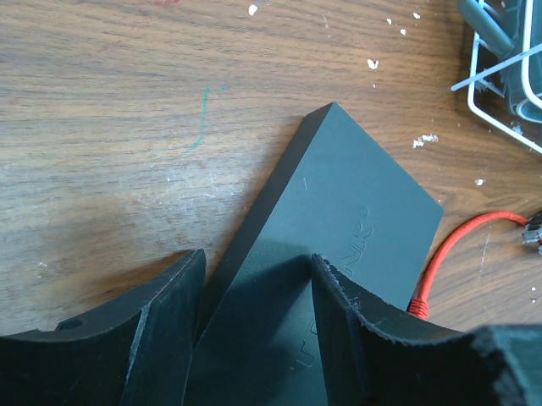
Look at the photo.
Operator: what is distance of the spot at x=316, y=196 to the camera
(in meters) Tell me briefly.
Robot: Somewhere near 0.15 meters.
Operator: the camera and the spot at x=296, y=331 more than 0.3 meters apart? Write 1 for yes and 0 for no.
Robot: 0
Operator: Need depth of the spot at x=252, y=236 from the camera. (in meters) Tell me briefly.
Robot: Around 0.14 meters.
Operator: The spot at x=296, y=331 to the spot at x=316, y=196, how far? (in meters) Tell me briefly.
Robot: I'd say 0.06 meters.
Operator: Find the real distance, not the image one, between the spot at x=460, y=71 and the spot at x=411, y=75. (in meters) Tell me briefly.
Robot: 0.06 meters
Operator: From this vantage point, how far off is the spot at x=385, y=229? (in meters) Tell me briefly.
Robot: Depth: 0.17 meters.
Operator: Tell me the distance from the viewpoint to the spot at x=491, y=267. (in meters) Tell me briefly.
Robot: That's 0.26 meters.
